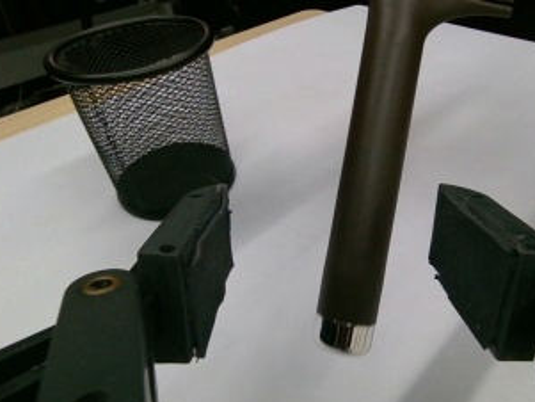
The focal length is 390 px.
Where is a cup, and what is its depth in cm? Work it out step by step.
Pixel: (167, 98)
Edge pixels: (93, 139), (213, 80)
Span in pixels = √((213 − 93)² + (139 − 80)²) = 134 px
Physical span ≈ 7.5 cm
Depth = focal length × physical span / span in pixels = 390 × 7.5 / 134 = 21.8 cm
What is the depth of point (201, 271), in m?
0.082
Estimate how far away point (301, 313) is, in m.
0.196
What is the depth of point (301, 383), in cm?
17.0
